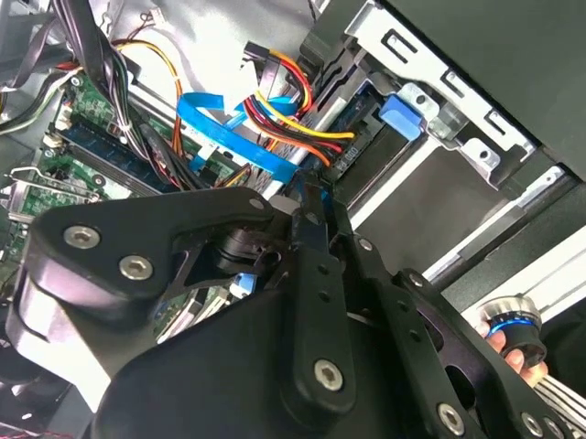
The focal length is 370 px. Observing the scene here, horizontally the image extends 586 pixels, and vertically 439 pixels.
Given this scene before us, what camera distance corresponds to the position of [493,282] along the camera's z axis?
159 millimetres

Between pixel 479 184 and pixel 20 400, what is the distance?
1.239 ft

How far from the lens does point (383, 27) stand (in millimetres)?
113

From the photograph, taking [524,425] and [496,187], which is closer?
[524,425]

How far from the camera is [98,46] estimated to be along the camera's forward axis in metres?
0.17

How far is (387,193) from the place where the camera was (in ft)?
0.53

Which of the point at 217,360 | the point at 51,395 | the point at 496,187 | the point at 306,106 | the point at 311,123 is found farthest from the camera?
the point at 51,395

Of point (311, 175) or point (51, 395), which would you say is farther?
point (51, 395)

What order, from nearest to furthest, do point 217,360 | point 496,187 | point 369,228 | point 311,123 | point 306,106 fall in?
point 217,360, point 496,187, point 311,123, point 306,106, point 369,228

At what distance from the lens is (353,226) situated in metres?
0.17

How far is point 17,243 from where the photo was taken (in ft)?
1.19

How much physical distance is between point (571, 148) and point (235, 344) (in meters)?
0.13

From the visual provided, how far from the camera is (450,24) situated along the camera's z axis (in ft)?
0.35

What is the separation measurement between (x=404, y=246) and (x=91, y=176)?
269mm

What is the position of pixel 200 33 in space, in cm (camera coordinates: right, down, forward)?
(-6.7, -13.7, 26.8)

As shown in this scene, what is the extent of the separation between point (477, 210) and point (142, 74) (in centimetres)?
25.6

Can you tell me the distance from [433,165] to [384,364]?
194mm

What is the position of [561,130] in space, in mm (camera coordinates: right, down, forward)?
(93, -30, 123)

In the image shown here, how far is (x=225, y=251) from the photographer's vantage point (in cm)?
10.6

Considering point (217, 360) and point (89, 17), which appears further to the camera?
point (89, 17)

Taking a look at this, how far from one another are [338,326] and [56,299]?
54mm

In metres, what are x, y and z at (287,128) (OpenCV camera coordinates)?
(-0.002, -0.037, 0.151)

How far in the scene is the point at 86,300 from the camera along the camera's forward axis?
0.214ft
